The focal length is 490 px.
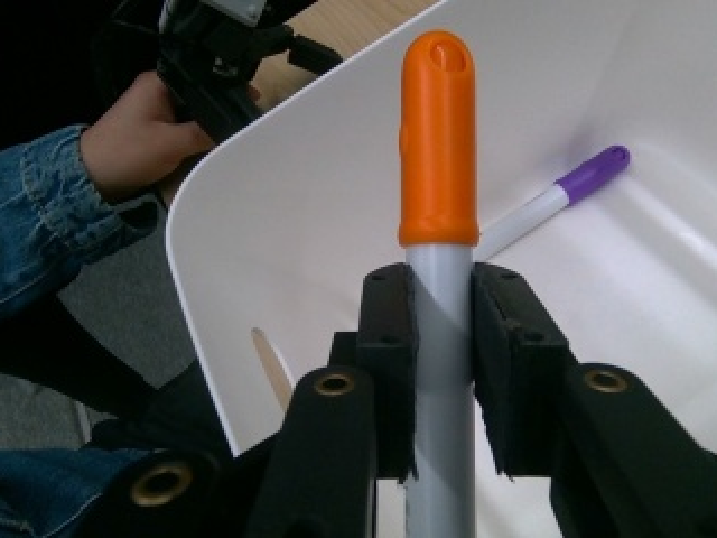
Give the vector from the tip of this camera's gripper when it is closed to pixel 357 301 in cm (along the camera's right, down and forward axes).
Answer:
(-1.8, 1.2, 17.4)

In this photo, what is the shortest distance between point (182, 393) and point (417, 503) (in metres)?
0.376

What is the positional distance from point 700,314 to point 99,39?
39.3cm

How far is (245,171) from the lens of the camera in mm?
192

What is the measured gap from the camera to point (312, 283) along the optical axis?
0.257 metres

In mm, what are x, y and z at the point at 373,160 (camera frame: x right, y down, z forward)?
(7, -49, 221)

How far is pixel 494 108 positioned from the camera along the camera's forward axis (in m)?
0.232

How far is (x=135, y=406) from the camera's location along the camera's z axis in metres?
0.568

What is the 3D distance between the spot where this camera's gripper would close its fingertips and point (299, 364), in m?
0.125

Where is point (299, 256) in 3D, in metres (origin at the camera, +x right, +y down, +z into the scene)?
(-0.028, -0.006, 0.239)

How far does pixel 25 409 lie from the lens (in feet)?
3.608

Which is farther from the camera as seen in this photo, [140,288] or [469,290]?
[140,288]

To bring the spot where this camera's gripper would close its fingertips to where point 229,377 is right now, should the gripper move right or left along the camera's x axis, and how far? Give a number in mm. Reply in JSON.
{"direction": "left", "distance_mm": 57}

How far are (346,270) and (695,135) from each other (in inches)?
7.91

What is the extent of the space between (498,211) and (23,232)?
311 millimetres

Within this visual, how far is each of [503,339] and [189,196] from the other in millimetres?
138

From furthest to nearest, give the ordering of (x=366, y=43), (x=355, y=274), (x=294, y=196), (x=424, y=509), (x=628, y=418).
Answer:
1. (x=366, y=43)
2. (x=355, y=274)
3. (x=294, y=196)
4. (x=424, y=509)
5. (x=628, y=418)

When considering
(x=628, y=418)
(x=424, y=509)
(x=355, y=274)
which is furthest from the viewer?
(x=355, y=274)

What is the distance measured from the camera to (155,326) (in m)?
1.101

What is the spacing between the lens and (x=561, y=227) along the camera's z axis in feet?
0.902

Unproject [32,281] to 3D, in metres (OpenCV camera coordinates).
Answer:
(-0.226, 0.009, 0.357)

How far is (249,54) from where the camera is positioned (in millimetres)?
339

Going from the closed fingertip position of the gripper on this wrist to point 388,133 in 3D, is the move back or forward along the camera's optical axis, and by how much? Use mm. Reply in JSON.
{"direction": "forward", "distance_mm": 102}

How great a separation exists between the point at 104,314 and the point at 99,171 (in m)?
0.932

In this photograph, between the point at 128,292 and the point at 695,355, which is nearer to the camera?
the point at 695,355

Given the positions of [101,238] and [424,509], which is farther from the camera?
[101,238]

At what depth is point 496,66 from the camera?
0.701 feet
